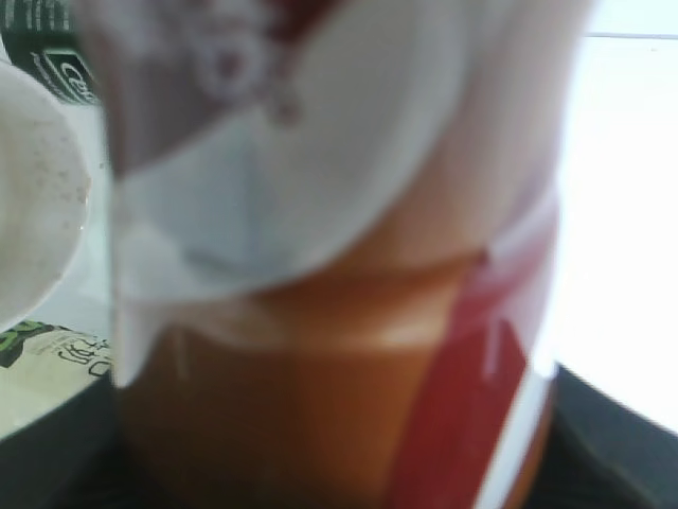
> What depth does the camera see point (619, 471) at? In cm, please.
about 6.2 cm
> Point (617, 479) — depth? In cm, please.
about 6.2 cm
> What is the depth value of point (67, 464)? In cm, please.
about 6.5 cm
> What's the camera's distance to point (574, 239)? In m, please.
about 0.350 m
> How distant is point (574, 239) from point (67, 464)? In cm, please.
about 34.4 cm
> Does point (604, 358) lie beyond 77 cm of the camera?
no
